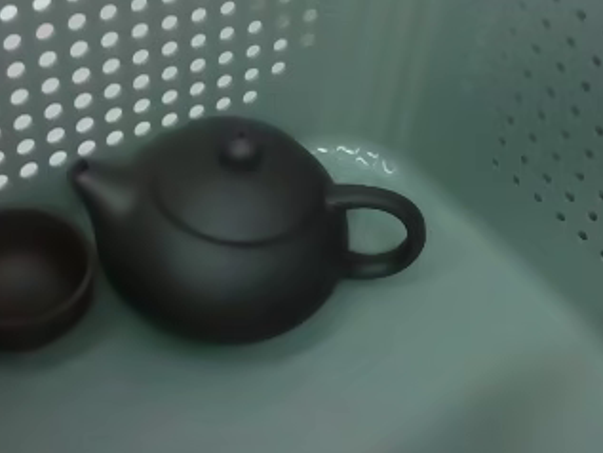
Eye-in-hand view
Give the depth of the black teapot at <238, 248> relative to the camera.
approximately 35 cm
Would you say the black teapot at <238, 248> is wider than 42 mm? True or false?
true
